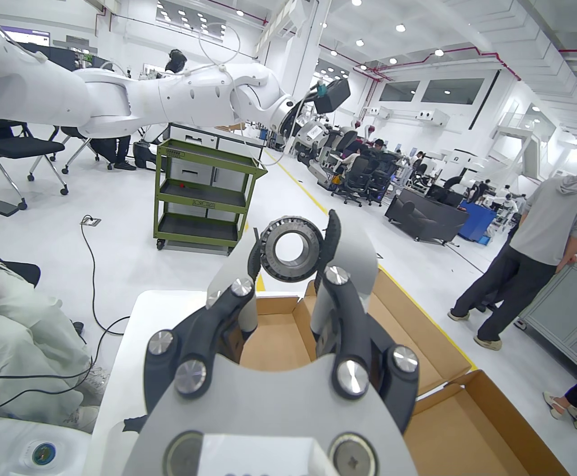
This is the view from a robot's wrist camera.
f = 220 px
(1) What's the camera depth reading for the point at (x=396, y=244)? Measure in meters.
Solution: 2.95m.
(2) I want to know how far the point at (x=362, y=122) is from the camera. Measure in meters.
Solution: 6.06m.
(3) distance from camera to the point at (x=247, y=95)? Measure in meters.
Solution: 0.41m.
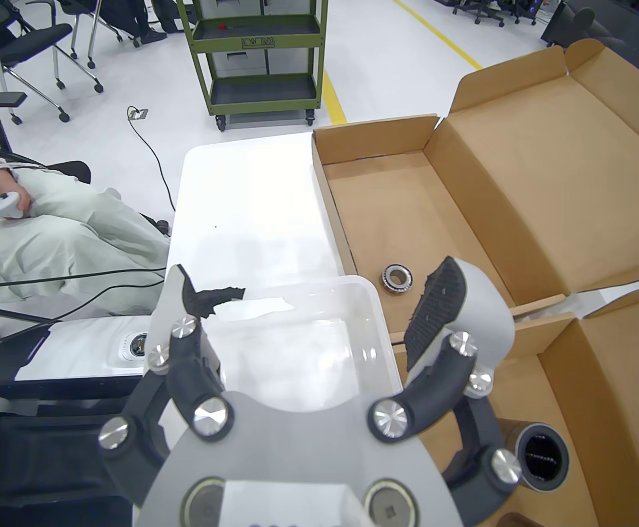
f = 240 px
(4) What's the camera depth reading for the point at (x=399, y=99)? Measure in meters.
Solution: 1.57m.
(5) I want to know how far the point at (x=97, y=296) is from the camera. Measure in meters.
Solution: 0.52m.
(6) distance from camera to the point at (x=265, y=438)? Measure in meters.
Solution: 0.05m.
